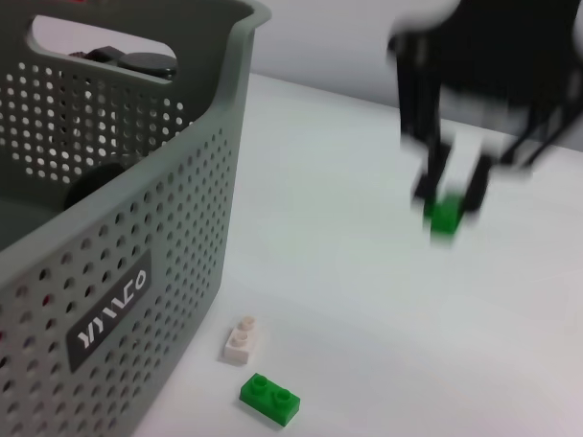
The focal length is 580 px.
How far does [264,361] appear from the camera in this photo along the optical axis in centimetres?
36.1

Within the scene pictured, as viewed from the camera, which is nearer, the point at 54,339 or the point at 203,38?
the point at 54,339

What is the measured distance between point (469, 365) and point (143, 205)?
0.831 feet

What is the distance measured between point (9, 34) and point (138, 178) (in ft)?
0.822

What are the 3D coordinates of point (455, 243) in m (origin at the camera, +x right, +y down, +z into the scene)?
(0.143, 0.022, 0.514)

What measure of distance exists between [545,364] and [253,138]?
1.246 feet

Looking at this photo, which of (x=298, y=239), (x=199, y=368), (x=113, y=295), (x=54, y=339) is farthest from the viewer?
(x=298, y=239)

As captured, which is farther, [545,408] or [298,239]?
[298,239]

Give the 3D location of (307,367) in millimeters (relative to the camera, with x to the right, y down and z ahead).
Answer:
(10, 93, 362)

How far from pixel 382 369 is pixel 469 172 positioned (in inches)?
13.50

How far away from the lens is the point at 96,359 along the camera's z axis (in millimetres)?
231

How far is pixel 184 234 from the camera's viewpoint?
285 millimetres

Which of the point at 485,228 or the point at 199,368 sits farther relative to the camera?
the point at 485,228

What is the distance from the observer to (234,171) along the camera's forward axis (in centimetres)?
35.1

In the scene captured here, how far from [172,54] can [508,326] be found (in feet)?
1.667

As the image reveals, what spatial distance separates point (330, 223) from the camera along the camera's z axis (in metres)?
0.514

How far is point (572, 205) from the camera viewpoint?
0.612 m

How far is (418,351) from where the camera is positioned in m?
0.389

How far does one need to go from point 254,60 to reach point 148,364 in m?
0.643

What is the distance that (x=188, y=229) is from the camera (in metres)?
0.290

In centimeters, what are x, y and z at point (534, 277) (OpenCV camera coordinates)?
(19.9, 4.8, 48.5)

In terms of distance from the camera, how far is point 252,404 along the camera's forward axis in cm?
32.9

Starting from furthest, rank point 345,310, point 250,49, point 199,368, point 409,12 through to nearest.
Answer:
point 409,12 → point 345,310 → point 199,368 → point 250,49
